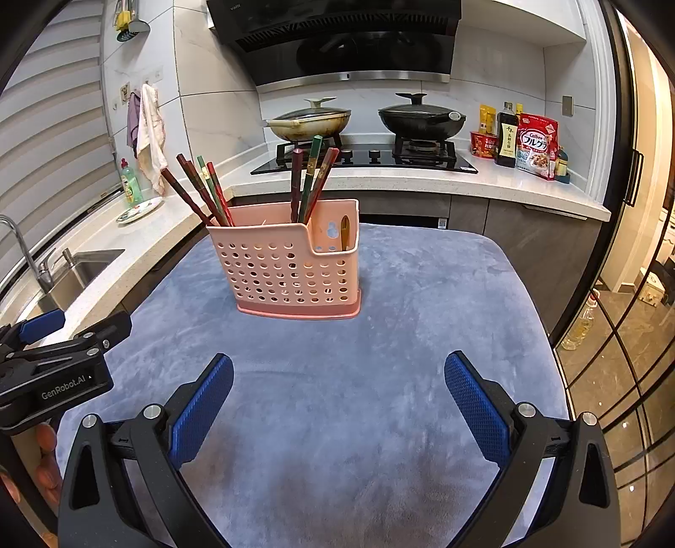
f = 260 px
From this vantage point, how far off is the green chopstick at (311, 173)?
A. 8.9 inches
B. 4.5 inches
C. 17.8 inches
A. 8.9 inches
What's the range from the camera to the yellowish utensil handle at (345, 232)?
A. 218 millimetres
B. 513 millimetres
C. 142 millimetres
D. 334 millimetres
D. 334 millimetres
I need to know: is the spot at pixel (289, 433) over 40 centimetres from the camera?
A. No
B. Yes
A. No
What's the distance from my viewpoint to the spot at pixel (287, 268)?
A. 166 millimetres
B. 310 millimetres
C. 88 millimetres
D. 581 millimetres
B. 310 millimetres
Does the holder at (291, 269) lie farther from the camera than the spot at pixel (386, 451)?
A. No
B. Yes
B. Yes
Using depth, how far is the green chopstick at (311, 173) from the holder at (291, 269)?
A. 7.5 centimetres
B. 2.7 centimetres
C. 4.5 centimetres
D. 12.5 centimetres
D. 12.5 centimetres
